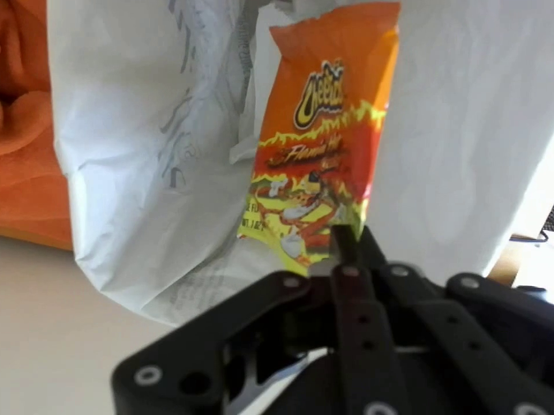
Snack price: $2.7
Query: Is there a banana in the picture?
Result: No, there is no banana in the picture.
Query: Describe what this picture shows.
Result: A black gripper is at the bottom edge of a Flamin' Hot Cheetos bag lying on white plastic, with orange fabric off to the left.
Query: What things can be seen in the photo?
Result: Snack bag, white plastic bag, orange cloth, black gripper
Query: Which is the far one, point 74,136 or point 250,117?
Result: point 250,117
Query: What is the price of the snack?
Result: $2.7
Query: How much farther into the scene does point 112,276 lie than the orange packet @ 324,132? [cm] A rough figure will do.
Result: 5
